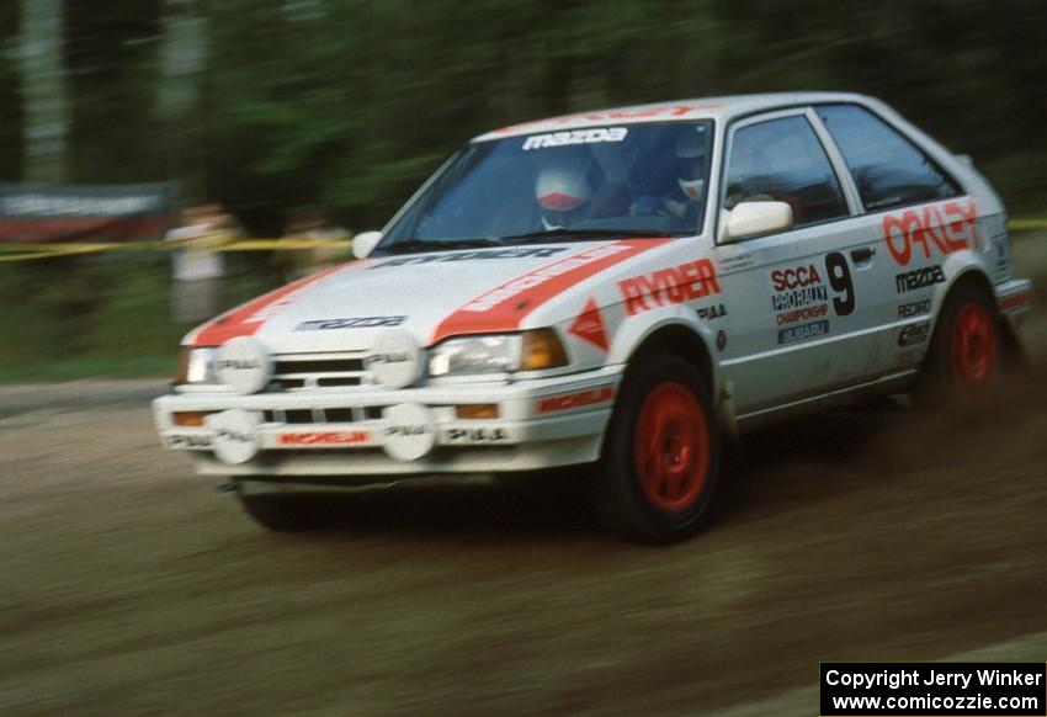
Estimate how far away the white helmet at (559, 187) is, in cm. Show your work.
Edges: (534, 190), (591, 190)
Real span ≈ 23.7 cm
Span in the image = 591 - 534 = 57 px
Focal length ≈ 1770 px
Distance from the camera = focal length * real span / span in the image = 1770 * 23.7 / 57 = 735.9 cm
